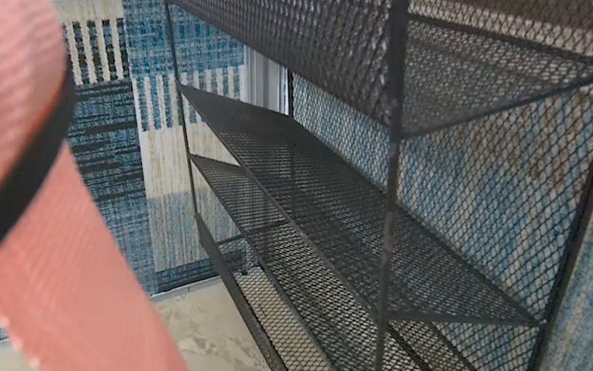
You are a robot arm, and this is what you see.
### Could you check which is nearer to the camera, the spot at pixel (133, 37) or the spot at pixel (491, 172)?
the spot at pixel (491, 172)

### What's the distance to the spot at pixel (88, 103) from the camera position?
0.509 m

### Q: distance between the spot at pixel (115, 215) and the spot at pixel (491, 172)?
0.437 m

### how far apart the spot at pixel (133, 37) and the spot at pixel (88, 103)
0.084 m

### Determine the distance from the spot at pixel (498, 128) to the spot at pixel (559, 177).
0.049 m

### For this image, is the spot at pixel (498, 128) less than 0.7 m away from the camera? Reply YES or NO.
YES

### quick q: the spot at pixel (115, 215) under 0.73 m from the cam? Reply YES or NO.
YES

